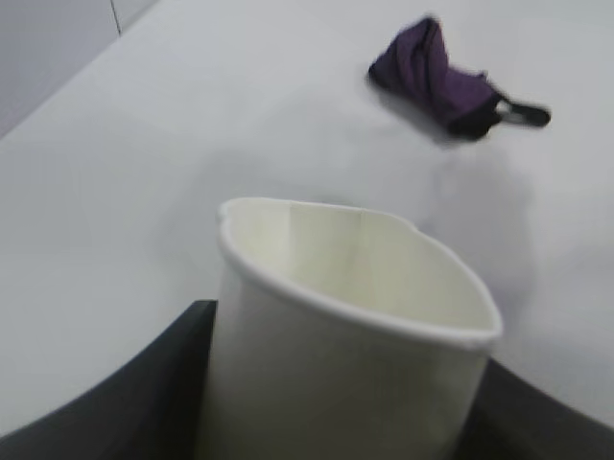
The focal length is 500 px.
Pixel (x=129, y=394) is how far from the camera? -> 7.8cm.
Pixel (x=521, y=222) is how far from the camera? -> 29.8cm.
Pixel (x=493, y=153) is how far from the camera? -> 32.5cm.
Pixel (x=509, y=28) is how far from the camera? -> 39.6cm.
